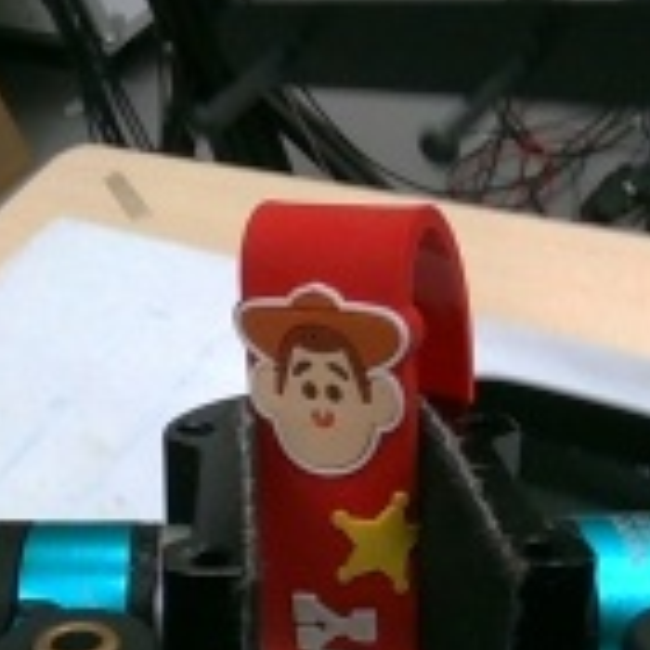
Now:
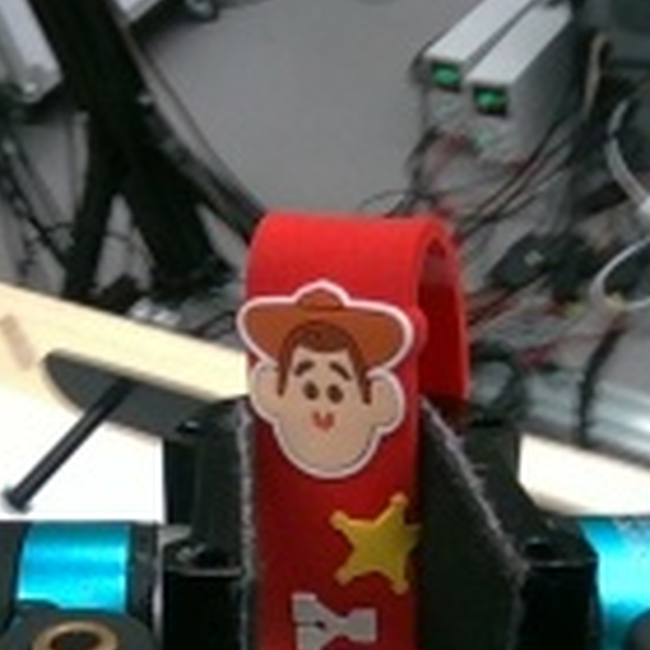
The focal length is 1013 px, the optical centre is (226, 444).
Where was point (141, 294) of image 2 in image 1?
hidden
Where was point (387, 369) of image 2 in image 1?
moved
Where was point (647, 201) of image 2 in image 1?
out of view
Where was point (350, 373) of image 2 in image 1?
moved
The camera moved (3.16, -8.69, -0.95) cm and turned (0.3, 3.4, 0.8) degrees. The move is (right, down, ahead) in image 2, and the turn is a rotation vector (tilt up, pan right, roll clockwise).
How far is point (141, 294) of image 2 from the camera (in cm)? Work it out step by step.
Match in image 1: hidden, so can't triangulate
Estimated depth ≈ 162.6 cm
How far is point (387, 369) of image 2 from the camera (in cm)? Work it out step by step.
Match in image 1: it moved, so can't triangulate
Estimated depth ≈ 9.4 cm
